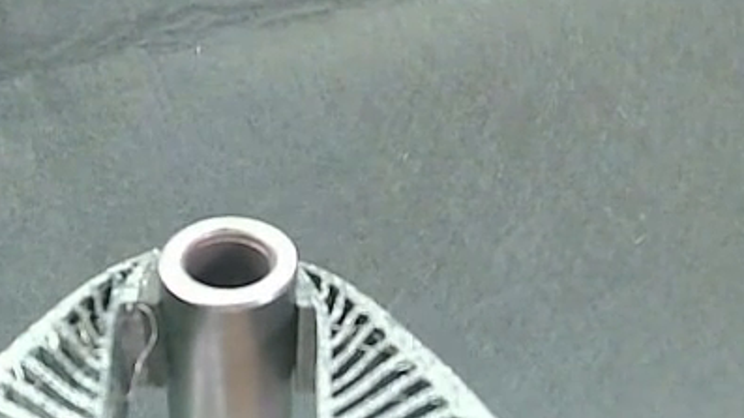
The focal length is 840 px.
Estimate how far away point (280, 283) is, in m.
0.122
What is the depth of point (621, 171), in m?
0.390
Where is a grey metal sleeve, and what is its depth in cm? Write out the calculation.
Location: (225, 349)
Edge pixels: (165, 351), (295, 351)
Apparent span = 295 - 165 = 130 px
Real span: about 1.9 cm
Depth = focal length * real span / apparent span = 840 * 1.9 / 130 = 12.3 cm
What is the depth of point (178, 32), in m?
0.350
